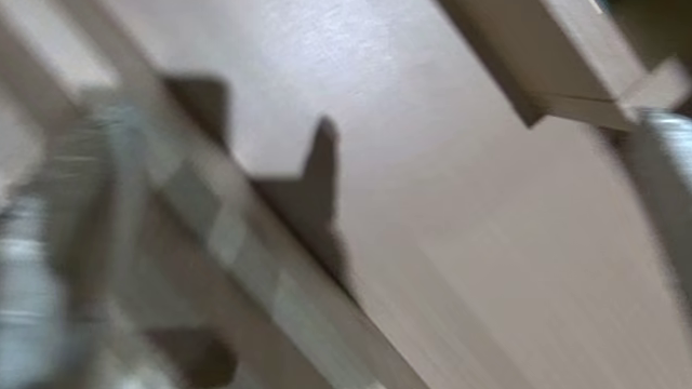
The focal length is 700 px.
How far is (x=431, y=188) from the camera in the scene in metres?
0.430

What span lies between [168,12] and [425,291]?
227 millimetres

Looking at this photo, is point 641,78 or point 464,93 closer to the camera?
point 641,78

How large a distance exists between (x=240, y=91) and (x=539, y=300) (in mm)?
225

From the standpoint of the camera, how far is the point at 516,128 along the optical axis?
430 mm

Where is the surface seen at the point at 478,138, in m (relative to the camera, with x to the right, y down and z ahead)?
(0.081, -0.034, 0.429)

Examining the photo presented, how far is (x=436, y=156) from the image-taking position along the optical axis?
1.404ft

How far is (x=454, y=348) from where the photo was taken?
44.4cm

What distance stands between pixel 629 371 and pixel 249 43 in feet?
1.030

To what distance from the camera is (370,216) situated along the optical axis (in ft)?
1.407

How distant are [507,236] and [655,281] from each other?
0.333 feet

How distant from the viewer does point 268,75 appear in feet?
1.353

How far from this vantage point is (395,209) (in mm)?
430

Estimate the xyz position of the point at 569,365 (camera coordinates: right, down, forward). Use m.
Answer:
(0.142, 0.109, 0.450)

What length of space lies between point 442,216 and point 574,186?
3.29 inches

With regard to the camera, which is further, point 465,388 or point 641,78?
point 465,388

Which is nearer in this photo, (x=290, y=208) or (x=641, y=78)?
(x=641, y=78)

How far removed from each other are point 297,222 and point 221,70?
0.101m

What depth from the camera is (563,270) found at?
1.447ft

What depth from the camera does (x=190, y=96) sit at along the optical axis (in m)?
0.409

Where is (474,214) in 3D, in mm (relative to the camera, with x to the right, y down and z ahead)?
(79, 12, 433)
